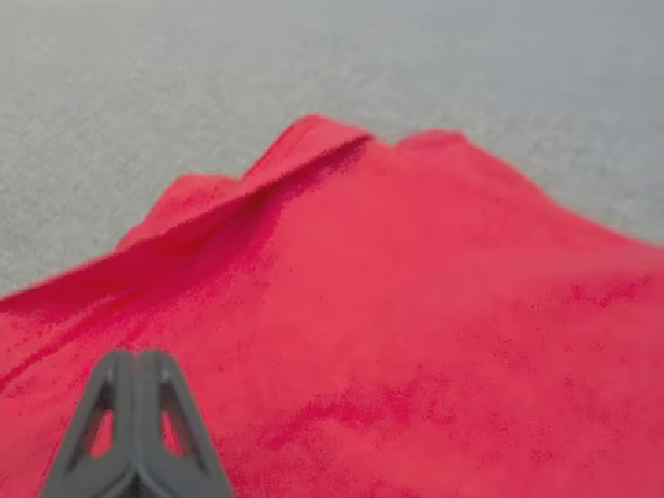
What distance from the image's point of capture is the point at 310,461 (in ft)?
0.366

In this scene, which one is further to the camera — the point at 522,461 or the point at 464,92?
the point at 464,92

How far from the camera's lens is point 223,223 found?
0.155 m

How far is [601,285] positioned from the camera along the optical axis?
144mm

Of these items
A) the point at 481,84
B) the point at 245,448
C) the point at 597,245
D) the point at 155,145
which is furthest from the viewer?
the point at 481,84

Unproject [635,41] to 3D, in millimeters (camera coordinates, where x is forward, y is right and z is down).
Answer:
(298, 109, -76)

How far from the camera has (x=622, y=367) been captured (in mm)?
132

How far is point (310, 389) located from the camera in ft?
0.394

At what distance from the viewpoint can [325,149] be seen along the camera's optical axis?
0.563 feet

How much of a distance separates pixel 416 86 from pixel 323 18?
9.5 centimetres

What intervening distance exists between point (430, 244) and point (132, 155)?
13.3 cm

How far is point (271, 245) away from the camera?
15.1cm

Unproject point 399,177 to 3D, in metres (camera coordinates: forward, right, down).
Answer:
(0.174, 0.015, -0.017)

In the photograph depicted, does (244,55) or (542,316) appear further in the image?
(244,55)

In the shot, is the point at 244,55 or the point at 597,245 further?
the point at 244,55

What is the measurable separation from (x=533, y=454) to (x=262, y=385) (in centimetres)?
4.5

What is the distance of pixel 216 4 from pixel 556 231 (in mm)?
273

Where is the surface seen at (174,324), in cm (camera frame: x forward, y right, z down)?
(13.5, -3.2, 1.5)

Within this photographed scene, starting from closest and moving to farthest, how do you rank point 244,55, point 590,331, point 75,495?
point 75,495 → point 590,331 → point 244,55

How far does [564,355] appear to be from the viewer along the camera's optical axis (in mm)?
132

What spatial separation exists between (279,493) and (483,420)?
0.037 m

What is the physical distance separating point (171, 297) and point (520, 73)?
0.603ft

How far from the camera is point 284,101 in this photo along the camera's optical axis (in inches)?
10.60
